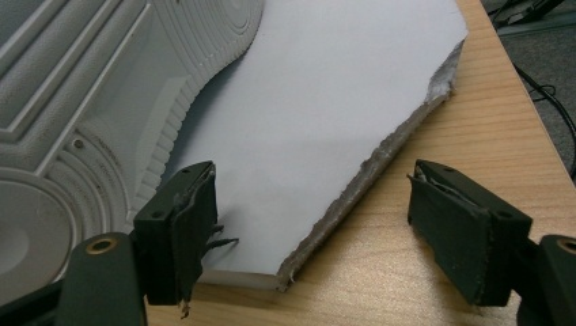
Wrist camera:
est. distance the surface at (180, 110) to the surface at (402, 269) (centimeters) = 10.8
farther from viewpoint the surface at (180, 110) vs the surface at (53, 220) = surface at (180, 110)
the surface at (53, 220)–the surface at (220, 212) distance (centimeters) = 5.1
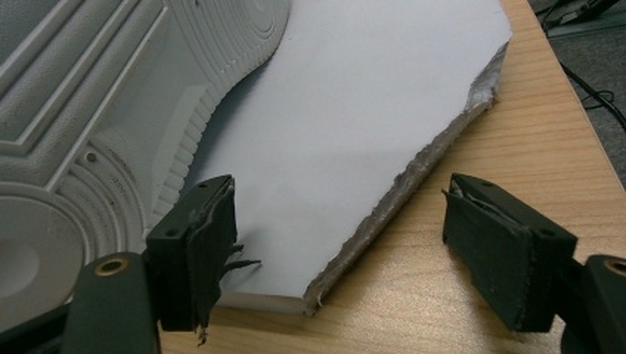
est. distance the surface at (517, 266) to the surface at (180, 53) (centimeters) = 12.6
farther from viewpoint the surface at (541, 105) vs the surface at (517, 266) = surface at (541, 105)
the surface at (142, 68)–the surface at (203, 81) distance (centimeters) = 3.0
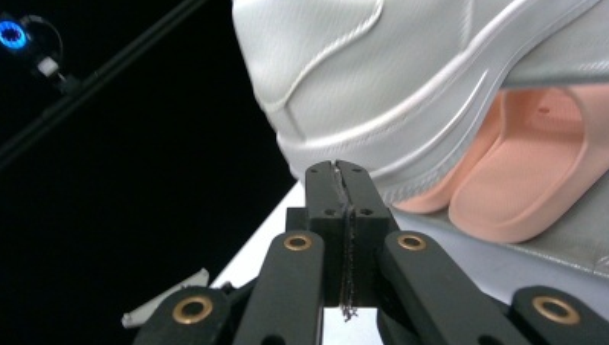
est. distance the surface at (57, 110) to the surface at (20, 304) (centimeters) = 57.6
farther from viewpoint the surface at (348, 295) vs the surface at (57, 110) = surface at (57, 110)
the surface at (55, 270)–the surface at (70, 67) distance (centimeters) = 60.4
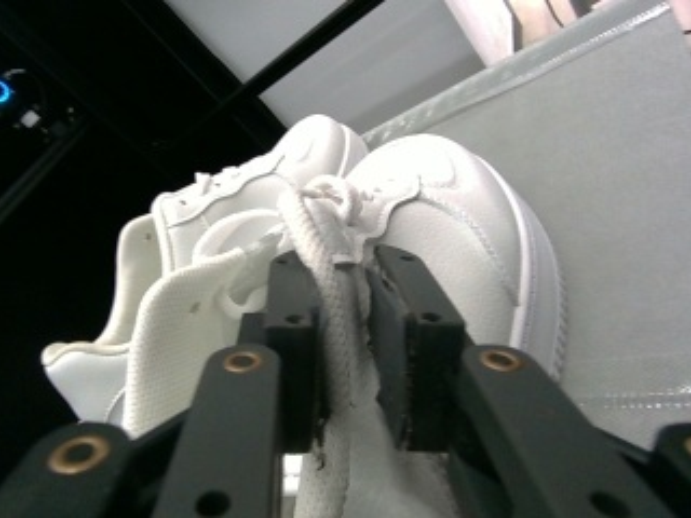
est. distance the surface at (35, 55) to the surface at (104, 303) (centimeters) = 65.3
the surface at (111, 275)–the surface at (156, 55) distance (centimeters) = 62.1
